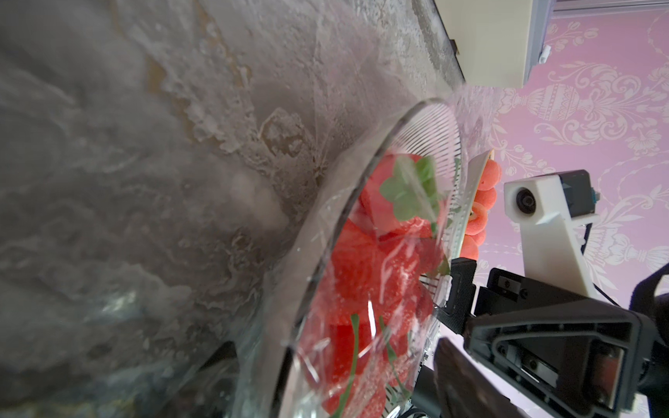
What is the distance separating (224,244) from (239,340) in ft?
0.138

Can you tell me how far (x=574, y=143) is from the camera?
589 millimetres

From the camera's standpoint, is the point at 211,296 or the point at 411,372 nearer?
the point at 211,296

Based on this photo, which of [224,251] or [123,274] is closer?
[123,274]

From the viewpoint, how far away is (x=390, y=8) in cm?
13.5

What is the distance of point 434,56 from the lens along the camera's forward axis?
0.205m

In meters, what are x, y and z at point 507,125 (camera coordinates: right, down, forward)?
(0.442, -0.200, 0.658)

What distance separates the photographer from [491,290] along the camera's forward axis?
0.236 m

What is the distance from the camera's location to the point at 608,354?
131 mm

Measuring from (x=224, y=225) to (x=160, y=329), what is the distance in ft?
0.110

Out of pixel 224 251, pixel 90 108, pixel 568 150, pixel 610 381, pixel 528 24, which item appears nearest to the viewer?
pixel 90 108

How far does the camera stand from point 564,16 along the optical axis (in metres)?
0.589

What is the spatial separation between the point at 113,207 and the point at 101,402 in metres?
0.050

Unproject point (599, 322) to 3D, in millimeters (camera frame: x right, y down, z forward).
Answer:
(136, 55, 133)

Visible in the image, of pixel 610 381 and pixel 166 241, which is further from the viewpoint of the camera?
pixel 610 381

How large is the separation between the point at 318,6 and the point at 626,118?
77.9cm

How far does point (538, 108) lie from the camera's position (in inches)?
24.55

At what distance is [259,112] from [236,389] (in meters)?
0.094

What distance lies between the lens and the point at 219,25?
0.070m

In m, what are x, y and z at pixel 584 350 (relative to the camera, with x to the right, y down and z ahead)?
(0.131, 0.069, 0.136)

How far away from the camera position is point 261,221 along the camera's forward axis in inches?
3.93

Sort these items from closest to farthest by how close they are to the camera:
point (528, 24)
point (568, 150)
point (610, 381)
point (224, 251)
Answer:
point (224, 251) < point (610, 381) < point (528, 24) < point (568, 150)

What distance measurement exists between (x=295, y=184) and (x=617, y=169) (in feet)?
2.526
